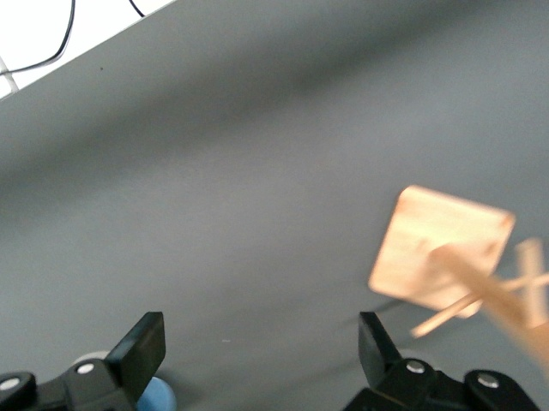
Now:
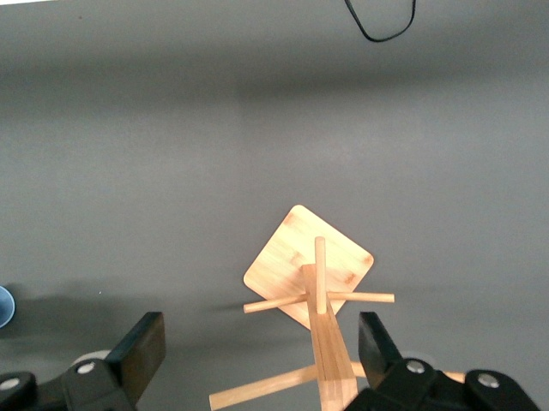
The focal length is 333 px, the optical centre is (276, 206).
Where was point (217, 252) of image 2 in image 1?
[332, 265]
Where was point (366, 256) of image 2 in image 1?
[502, 219]
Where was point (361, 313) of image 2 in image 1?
on the gripper
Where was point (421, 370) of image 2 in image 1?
on the gripper
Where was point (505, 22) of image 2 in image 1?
out of view
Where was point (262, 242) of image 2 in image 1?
[377, 240]
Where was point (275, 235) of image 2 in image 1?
[392, 228]
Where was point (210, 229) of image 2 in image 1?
[317, 243]
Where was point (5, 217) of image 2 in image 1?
[109, 296]
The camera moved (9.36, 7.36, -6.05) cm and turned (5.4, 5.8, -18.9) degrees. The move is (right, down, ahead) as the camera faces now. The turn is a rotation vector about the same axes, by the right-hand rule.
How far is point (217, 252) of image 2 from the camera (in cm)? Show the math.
Match in image 1: (332, 265)
Lens distortion: small
With the camera's turn undone = (332, 265) rotated by (-5.4, -5.8, 18.9) degrees = (272, 307)
Shift in x = 272 - 217 = 55 px
Pixels from centre = 272 - 276 = -4 px
Depth = (focal length · move right - pixels from centre · move ahead) / shift = (333 · 9.36 - (-4) · (-6.05)) / 55 = (3116.88 - 24.2) / 55 = 3092.68 / 55 = 56.2 cm
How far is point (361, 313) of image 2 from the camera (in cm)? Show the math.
Match in image 1: it moves with the camera, so can't triangulate
Depth by eye ≈ 15.0 cm
